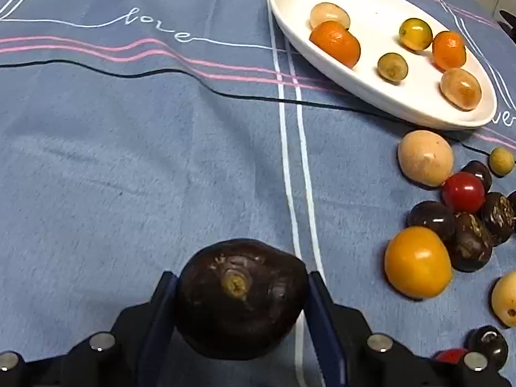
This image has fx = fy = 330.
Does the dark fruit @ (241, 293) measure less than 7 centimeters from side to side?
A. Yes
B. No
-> A.
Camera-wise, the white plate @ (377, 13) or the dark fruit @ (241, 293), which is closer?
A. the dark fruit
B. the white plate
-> A.
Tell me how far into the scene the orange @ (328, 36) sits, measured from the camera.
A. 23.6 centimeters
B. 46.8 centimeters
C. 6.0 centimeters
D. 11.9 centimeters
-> A.
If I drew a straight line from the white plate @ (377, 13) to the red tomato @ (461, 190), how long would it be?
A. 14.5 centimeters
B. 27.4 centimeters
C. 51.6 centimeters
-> B.
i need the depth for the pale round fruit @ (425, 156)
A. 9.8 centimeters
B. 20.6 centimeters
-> B.
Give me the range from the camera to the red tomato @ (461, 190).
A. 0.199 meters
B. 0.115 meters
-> A.
